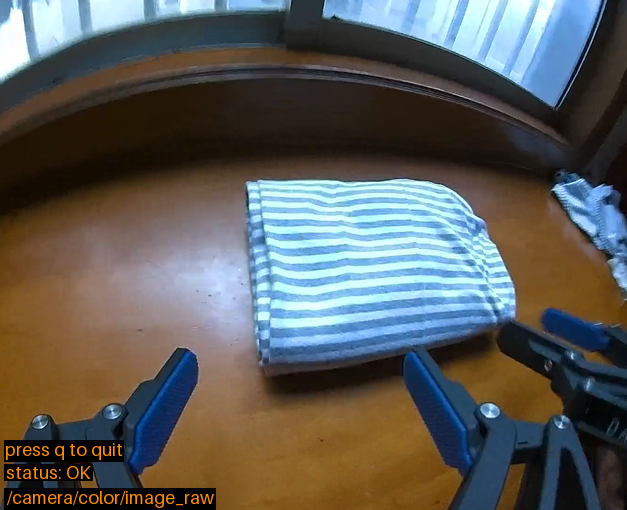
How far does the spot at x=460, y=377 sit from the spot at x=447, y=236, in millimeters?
Approximately 140 mm
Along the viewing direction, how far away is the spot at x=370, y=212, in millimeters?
Approximately 251 mm
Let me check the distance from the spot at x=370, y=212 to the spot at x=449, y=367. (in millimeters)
Approximately 169 mm
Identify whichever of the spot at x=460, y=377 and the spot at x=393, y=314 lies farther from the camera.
The spot at x=460, y=377
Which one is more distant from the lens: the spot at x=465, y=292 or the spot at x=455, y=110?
The spot at x=455, y=110
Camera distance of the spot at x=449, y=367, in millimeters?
Approximately 246 mm
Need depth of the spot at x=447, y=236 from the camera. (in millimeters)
Approximately 251 mm
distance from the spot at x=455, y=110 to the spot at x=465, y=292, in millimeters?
Approximately 327 mm
